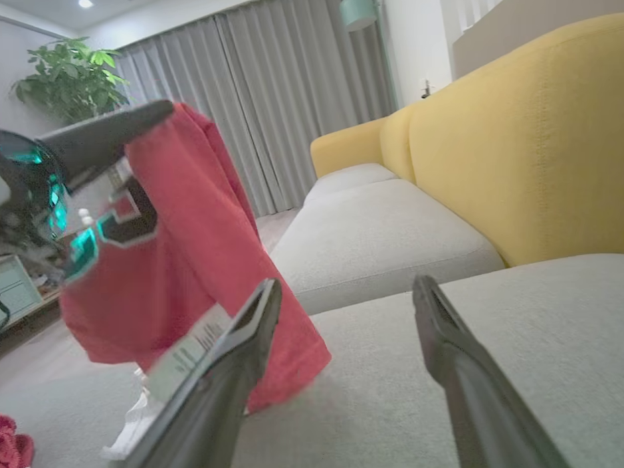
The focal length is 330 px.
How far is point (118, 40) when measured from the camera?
351.6 cm

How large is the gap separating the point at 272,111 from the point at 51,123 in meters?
1.902

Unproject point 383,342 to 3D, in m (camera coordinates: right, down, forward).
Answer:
(0.075, 0.115, 0.334)

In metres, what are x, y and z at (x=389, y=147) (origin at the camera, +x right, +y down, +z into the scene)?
(0.489, -0.546, 2.083)

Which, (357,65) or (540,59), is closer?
(540,59)

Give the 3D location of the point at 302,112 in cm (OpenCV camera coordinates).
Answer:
(-9.5, -125.3, 353.6)

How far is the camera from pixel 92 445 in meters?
0.318

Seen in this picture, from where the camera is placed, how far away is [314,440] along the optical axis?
0.240 metres

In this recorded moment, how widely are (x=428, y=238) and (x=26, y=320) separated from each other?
2.729 metres

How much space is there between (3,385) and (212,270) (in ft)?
6.232

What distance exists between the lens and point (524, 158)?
20.47 inches

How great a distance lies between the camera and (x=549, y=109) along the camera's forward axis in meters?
0.473

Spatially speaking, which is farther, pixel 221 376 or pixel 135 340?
pixel 135 340

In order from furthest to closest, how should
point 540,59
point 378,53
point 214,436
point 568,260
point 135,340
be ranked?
point 378,53 > point 540,59 > point 568,260 > point 135,340 > point 214,436

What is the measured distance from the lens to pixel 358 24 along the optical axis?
9.501 feet

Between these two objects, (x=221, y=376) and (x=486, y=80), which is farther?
(x=486, y=80)

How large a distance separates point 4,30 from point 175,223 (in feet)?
12.292

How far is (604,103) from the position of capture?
44.5 cm

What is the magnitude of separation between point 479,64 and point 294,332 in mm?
1488

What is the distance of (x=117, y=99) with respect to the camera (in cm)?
304.1

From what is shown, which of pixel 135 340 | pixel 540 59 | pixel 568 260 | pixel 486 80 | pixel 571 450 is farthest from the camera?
pixel 486 80

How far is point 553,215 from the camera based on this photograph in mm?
506

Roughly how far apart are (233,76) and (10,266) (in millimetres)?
2530
